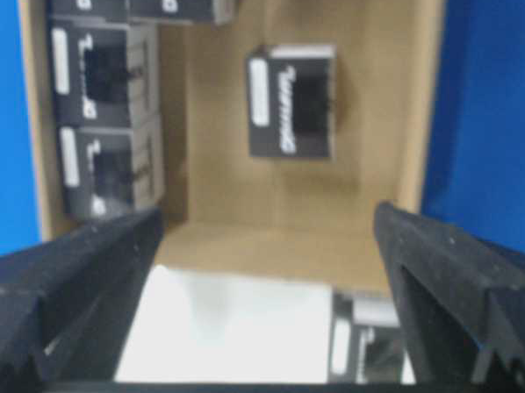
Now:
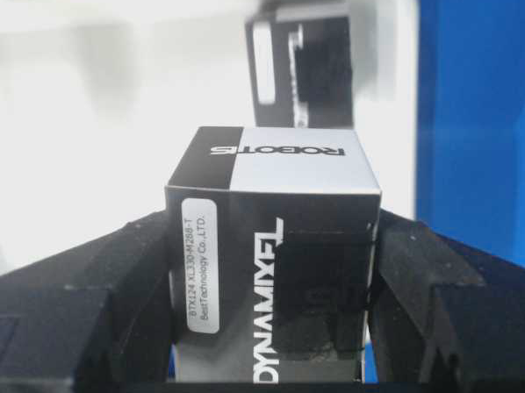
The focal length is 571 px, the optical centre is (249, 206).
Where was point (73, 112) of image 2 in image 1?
[173, 321]
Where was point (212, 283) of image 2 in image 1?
out of view
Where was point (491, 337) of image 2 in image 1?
on the gripper
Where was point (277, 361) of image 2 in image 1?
out of view
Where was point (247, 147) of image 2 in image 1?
out of view
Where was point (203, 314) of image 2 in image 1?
out of view
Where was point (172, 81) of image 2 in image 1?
[256, 314]
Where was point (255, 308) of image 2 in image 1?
out of view
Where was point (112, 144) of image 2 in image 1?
[199, 348]
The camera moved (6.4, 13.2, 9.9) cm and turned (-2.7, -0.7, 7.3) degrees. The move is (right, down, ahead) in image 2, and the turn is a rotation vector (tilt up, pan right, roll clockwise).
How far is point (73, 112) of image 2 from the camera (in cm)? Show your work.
In image 1: (173, 321)
Lens distortion: small
Without the rotation = (173, 321) rotated by (2.7, 0.7, -7.3) degrees = (194, 301)
Parallax in y = 301 - 112 = 189 px
Pixels from centre = 301 - 206 = 95 px
Depth = (focal length · move down - pixels from centre · move ahead) / parallax = (571 · 13.2 - 95 · 9.9) / 189 = (7537.2 - 940.5) / 189 = 6596.7 / 189 = 34.9 cm
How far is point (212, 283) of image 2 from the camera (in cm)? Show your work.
In image 1: out of view, so can't triangulate
Estimated depth ≈ 13.7 cm
